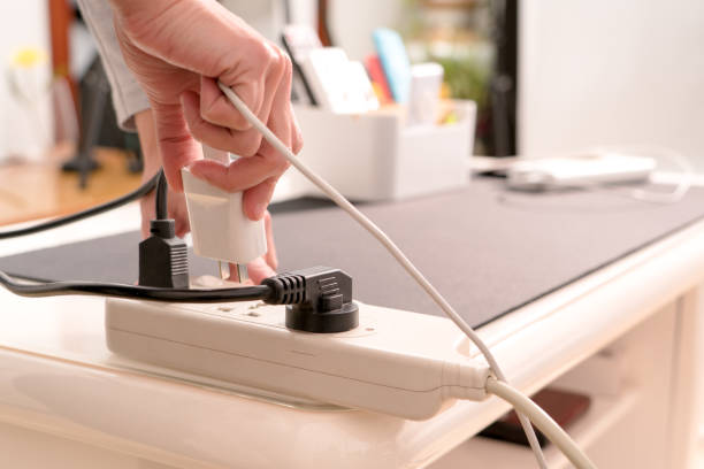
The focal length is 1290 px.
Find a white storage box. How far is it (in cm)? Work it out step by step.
Position in the image: (384, 152)
Edges: (301, 152), (469, 154)
Apparent size = √((469 - 301)² + (154 - 152)²) = 168 px
Real size ≈ 16.5 cm
Depth = focal length × real size / apparent size = 1290 × 16.5 / 168 = 126.7 cm
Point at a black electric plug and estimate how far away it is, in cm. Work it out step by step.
Position in the image: (163, 248)
Edges: (160, 173), (165, 287)
Apparent size = √((165 - 160)² + (287 - 173)²) = 114 px
Real size ≈ 6.6 cm
Depth = focal length × real size / apparent size = 1290 × 6.6 / 114 = 74.7 cm
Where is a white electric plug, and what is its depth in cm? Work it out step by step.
Position in the image: (221, 220)
Edges: (185, 168), (245, 264)
Apparent size = √((245 - 185)² + (264 - 168)²) = 113 px
Real size ≈ 6.4 cm
Depth = focal length × real size / apparent size = 1290 × 6.4 / 113 = 73.1 cm
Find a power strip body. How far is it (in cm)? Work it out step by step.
Position in the image: (306, 361)
Edges: (106, 327), (486, 378)
Apparent size = √((486 - 106)² + (378 - 327)²) = 383 px
Real size ≈ 20.4 cm
Depth = focal length × real size / apparent size = 1290 × 20.4 / 383 = 68.7 cm
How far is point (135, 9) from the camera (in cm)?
66.6
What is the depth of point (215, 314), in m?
0.709
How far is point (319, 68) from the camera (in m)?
1.231
